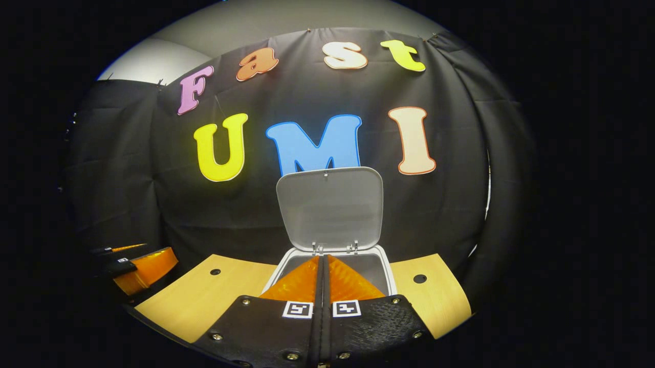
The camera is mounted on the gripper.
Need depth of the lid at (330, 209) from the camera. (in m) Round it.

roughly 0.29 m

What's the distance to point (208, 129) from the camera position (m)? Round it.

roughly 0.53 m

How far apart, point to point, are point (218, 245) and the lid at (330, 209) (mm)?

roughly 714 mm

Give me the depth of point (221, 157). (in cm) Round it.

roughly 56 cm

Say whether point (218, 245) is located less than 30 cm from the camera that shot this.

nope

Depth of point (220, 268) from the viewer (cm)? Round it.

roughly 54 cm

